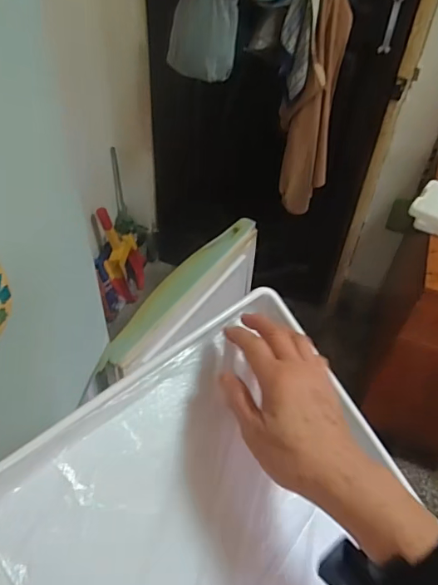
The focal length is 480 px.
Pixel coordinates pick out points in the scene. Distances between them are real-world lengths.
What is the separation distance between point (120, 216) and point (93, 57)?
1.911ft

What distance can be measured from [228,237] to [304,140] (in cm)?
52.1

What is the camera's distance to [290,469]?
330mm

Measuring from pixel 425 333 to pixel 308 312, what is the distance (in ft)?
1.981

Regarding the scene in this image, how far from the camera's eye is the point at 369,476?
12.51 inches

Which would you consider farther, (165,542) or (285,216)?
(285,216)

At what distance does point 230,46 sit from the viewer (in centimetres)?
138.7

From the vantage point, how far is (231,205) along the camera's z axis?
1873 mm

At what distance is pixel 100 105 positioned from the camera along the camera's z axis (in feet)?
5.531

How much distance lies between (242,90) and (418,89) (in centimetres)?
53.6

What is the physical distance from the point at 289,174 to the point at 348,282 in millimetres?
518

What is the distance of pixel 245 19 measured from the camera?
4.564 ft

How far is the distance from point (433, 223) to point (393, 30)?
54.2 centimetres

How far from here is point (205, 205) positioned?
6.295 feet

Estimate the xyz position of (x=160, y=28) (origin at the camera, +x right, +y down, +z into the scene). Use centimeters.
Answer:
(-18.2, -81.6, 152.0)

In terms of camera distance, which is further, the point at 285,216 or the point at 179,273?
the point at 285,216

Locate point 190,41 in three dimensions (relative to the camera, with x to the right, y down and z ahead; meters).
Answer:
(-0.082, -0.713, 1.402)

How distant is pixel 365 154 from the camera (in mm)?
1574

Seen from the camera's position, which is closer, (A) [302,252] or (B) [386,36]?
(B) [386,36]

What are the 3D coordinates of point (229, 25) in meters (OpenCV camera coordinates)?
(0.028, -0.731, 1.354)

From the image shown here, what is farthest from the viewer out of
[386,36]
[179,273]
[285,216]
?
[285,216]

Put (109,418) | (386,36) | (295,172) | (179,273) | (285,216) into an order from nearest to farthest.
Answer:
1. (109,418)
2. (179,273)
3. (386,36)
4. (295,172)
5. (285,216)

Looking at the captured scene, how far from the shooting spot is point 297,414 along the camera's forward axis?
34.5 cm
